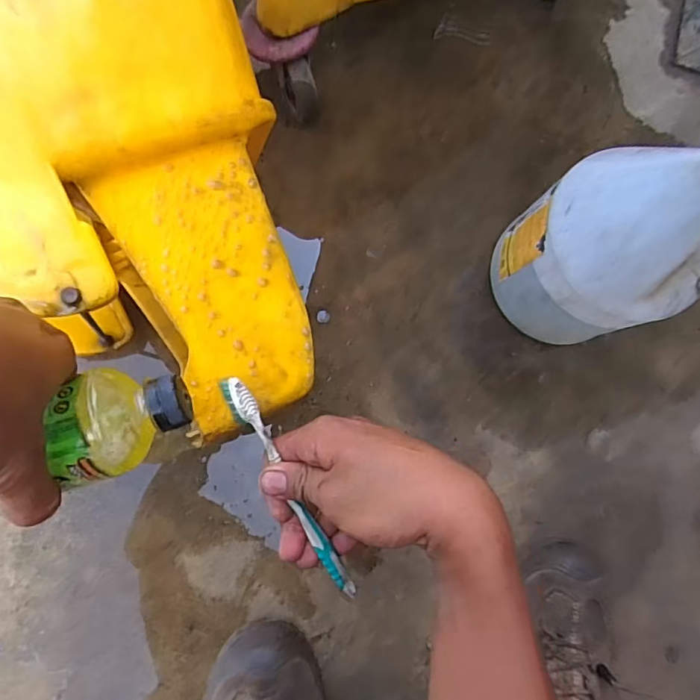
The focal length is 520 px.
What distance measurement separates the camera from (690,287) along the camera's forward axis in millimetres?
401

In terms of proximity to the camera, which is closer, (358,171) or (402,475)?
(402,475)

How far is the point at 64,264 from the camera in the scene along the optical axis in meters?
0.299

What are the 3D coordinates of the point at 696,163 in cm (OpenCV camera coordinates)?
(21.7, -11.7, 32.7)

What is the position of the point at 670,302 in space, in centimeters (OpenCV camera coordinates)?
(24.8, -3.7, 40.4)

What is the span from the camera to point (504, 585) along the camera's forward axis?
0.266 meters

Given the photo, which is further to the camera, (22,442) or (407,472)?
(407,472)

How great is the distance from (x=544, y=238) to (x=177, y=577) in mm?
448

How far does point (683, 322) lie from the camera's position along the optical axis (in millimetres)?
563

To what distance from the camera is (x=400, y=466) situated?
28.8cm

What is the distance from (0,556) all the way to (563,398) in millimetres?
565

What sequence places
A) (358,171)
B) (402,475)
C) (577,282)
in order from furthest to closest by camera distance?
(358,171) > (577,282) > (402,475)

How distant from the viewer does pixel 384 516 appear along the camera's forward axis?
0.283 m

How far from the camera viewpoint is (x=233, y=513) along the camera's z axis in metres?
0.504

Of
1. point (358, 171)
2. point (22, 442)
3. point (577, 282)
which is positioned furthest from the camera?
point (358, 171)

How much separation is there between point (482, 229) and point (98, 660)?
1.865 ft

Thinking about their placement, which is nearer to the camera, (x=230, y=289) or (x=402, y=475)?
(x=402, y=475)

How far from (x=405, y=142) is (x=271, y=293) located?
30.7 cm

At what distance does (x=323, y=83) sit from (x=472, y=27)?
18.6cm

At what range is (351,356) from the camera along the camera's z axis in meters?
0.538

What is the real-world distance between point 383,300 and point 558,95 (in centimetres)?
30.9

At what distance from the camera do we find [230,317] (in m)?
0.346

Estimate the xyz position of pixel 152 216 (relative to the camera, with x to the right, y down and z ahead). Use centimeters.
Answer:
(-12.7, -8.6, 33.7)
